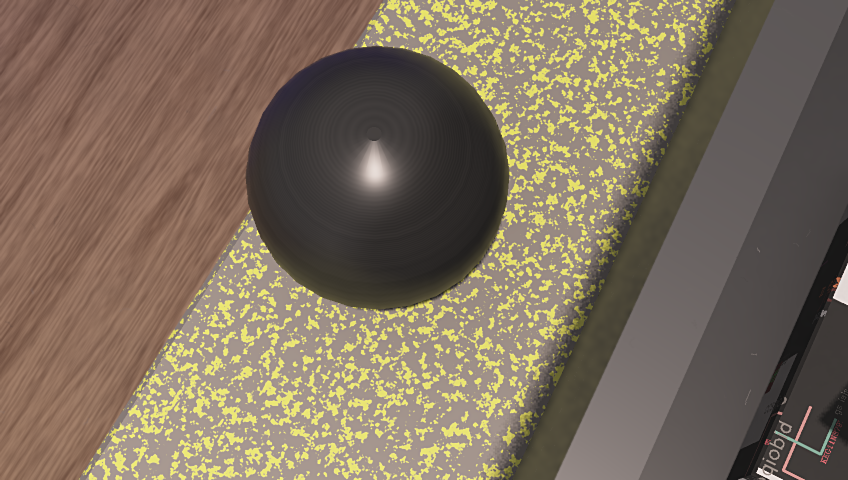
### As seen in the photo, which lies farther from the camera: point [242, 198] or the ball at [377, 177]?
point [242, 198]

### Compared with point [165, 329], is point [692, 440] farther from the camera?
No

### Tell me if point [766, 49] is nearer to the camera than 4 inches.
No

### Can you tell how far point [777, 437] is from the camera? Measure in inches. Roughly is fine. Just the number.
11

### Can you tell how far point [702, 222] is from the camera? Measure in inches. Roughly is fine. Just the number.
6

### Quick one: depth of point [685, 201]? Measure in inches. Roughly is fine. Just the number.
6

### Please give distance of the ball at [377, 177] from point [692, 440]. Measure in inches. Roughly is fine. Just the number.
4

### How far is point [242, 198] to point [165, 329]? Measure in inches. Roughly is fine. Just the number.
6

